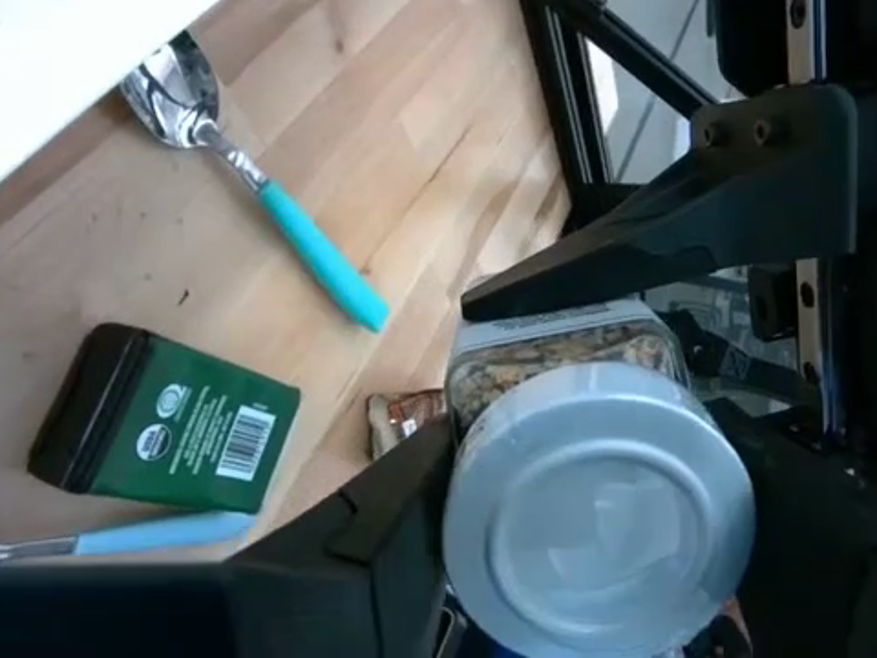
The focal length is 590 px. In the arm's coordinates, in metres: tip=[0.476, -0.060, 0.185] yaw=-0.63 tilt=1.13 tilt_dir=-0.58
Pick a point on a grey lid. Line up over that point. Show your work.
Grey lid: pixel (596, 521)
Spot straight below the gripper: (8, 318)
Error right in the image ≈ -0.028 m (as if seen from straight overhead; perspective puts the point's pixel right of the landing spot)
Error up in the image ≈ 0.003 m
Image right, in the arm's axes = (cos(yaw), sin(yaw)) = (cos(-0.63), sin(-0.63)) = (0.808, -0.589)
Image up, in the arm's axes = (-sin(yaw), cos(yaw)) = (0.589, 0.808)
Move = error right * image right + error up * image up = -0.028 * (0.808, -0.589) + 0.003 * (0.589, 0.808) = (-0.021, 0.019) m
Goal = tip + move = (0.476, -0.060) + (-0.021, 0.019) = (0.455, -0.041) m
Length of the move = sqrt((-0.021)^2 + 0.019^2) = 0.028 m
Lined up before the move (within 0.02 m)? 0.028 >= 0.02, so no
